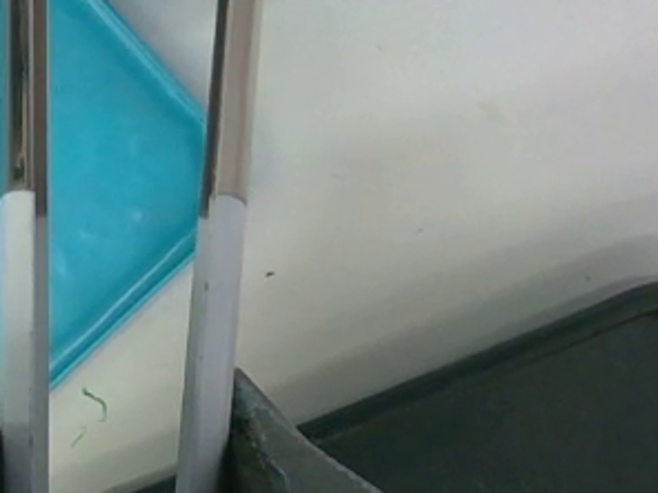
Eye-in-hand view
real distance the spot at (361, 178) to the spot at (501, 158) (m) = 0.038
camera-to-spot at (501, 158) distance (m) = 0.268
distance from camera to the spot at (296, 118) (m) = 0.251
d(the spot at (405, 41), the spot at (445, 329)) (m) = 0.079
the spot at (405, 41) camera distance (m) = 0.254
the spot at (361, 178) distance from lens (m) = 0.260
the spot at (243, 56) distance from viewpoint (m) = 0.117
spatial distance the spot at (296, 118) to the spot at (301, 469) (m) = 0.160
